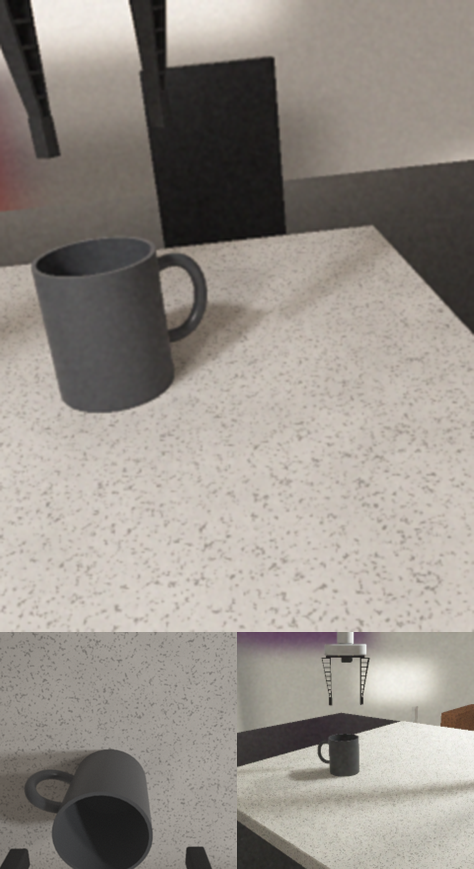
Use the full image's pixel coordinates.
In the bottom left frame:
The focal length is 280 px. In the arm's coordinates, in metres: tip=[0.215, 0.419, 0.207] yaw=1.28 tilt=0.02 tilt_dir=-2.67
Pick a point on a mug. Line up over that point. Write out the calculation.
Mug: at (99, 820)
Spot straight below the gripper: (119, 742)
Gap right in the image ≈ -0.022 m
Gap up in the image ≈ -0.083 m
Image right, in the arm's axes = (cos(yaw), sin(yaw)) = (cos(1.28), sin(1.28)) = (0.287, 0.958)
Image up, in the arm's axes = (-sin(yaw), cos(yaw)) = (-0.958, 0.287)
Move = gap right × image right + gap up × image up = -0.022 × (0.287, 0.958) + (-0.083) × (-0.958, 0.287) = (0.073, -0.045) m
Goal = tip + move = (0.215, 0.419) + (0.073, -0.045) = (0.288, 0.374) m
Length of the move = √(0.073² + (-0.045)²) = 0.086 m
Lined up already (within 0.02 m)? 0.086 ≥ 0.02, so no
